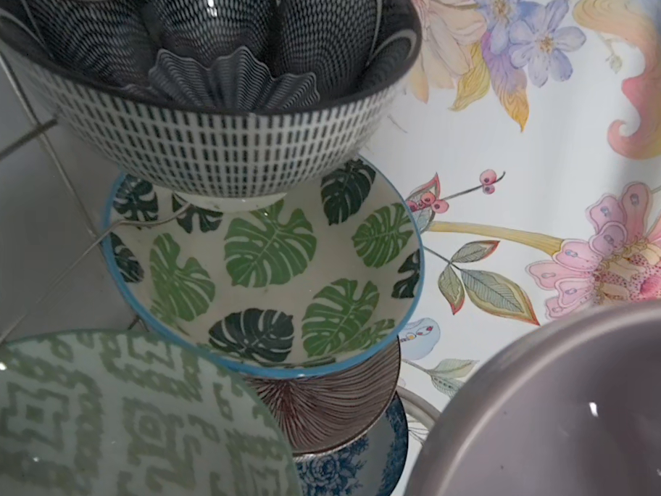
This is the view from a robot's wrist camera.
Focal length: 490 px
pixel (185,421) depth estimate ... 16.2 centimetres.
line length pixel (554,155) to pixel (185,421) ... 30.5 centimetres.
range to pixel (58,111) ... 12.5 centimetres.
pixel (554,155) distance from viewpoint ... 34.6 centimetres.
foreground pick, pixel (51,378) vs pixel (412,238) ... Pixel (51,378).
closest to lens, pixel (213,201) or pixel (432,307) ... Pixel (213,201).
